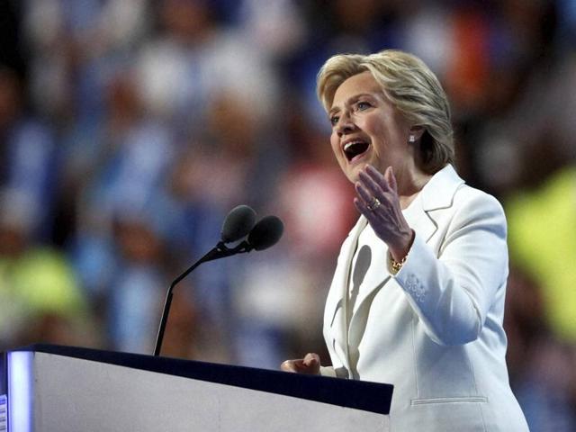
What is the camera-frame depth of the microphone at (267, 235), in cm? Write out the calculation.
Opposite edges: (280, 219), (250, 248)
Physical span across the view ≈ 8.2 cm
Span in the image = √((280 - 250)² + (248 - 219)²) = 42 px
Focal length ≈ 5280 px
Depth = focal length × physical span / span in the image = 5280 × 8.2 / 42 = 1030.9 cm
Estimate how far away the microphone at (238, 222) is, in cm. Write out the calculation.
Opposite edges: (249, 206), (225, 243)
Physical span across the view ≈ 8.6 cm
Span in the image = √((249 - 225)² + (243 - 206)²) = 44 px
Depth = focal length × physical span / span in the image = 5280 × 8.6 / 44 = 1032.0 cm
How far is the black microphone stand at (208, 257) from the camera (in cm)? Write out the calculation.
Opposite edges: (248, 243), (153, 354)
Physical span across the view ≈ 28.5 cm
Span in the image = √((248 - 153)² + (354 - 243)²) = 146 px
Depth = focal length × physical span / span in the image = 5280 × 28.5 / 146 = 1030.7 cm
